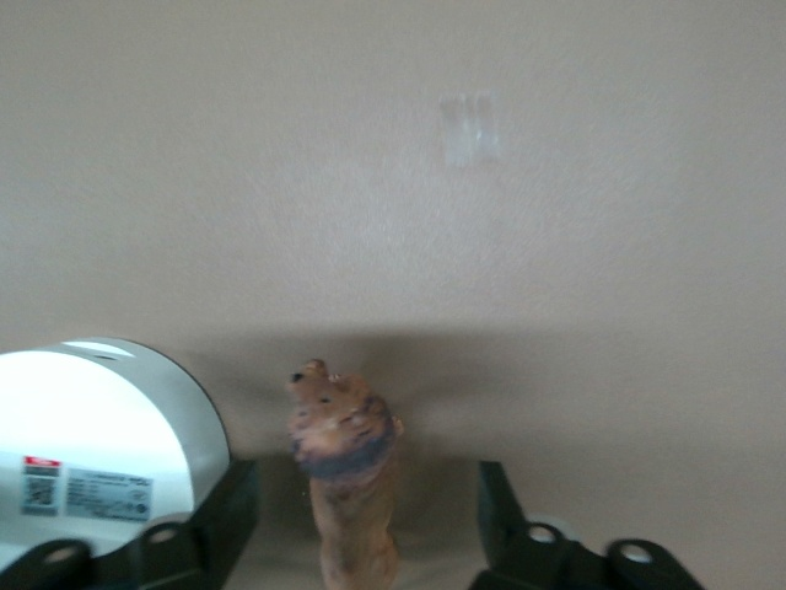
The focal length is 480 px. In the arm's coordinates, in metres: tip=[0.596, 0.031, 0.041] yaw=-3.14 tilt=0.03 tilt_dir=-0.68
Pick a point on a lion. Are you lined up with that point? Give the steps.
Lion: at (345, 430)
Where the gripper would land: (366, 480)
Gap right in the image ≈ -0.004 m
Gap up in the image ≈ 0.025 m
Image right, in the arm's axes = (cos(yaw), sin(yaw)) = (cos(-3.14), sin(-3.14)) = (-1.000, -0.002)
Image up, in the arm's axes = (-sin(yaw), cos(yaw)) = (0.002, -1.000)
Move = gap right × image right + gap up × image up = -0.004 × (-1.000, -0.002) + 0.025 × (0.002, -1.000) = (0.004, -0.025) m
New position = tip + move = (0.596, 0.031) + (0.004, -0.025) = (0.600, 0.006) m
Distance to move = √(0.004² + (-0.025)²) = 0.025 m
Lined up (within 0.02 m)? 0.025 ≥ 0.02, so no
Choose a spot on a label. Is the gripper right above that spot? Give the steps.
Label: at (100, 494)
Where the gripper would land: (366, 480)
Gap right in the image ≈ -0.109 m
Gap up in the image ≈ -0.015 m
Image right, in the arm's axes = (cos(yaw), sin(yaw)) = (cos(-3.14), sin(-3.14)) = (-1.000, -0.002)
Image up, in the arm's axes = (-sin(yaw), cos(yaw)) = (0.002, -1.000)
Move = gap right × image right + gap up × image up = -0.109 × (-1.000, -0.002) + (-0.015) × (0.002, -1.000) = (0.109, 0.015) m
New position = tip + move = (0.596, 0.031) + (0.109, 0.015) = (0.705, 0.046) m
Distance to move = √(0.109² + 0.015²) = 0.110 m
Lined up (within 0.02 m)? 0.110 ≥ 0.02, so no
